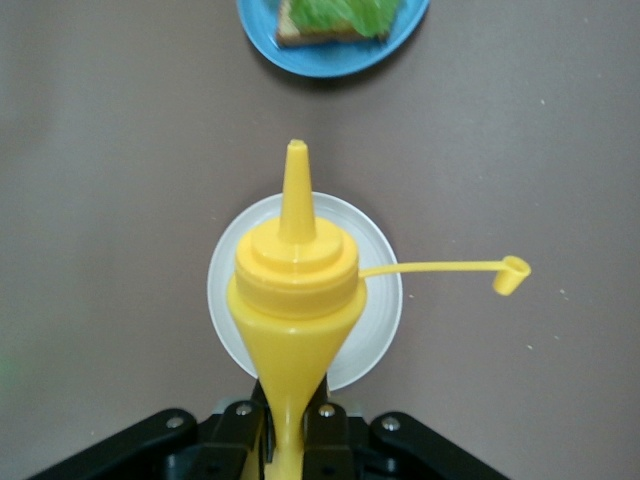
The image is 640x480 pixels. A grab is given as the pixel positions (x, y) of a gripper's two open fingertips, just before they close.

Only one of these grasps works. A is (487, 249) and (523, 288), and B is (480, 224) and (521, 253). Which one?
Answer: A

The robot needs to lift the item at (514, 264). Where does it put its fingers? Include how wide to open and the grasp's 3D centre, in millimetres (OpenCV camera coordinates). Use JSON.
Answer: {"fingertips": [[487, 298], [514, 244]], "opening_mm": 53, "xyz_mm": [161, 27, 348]}

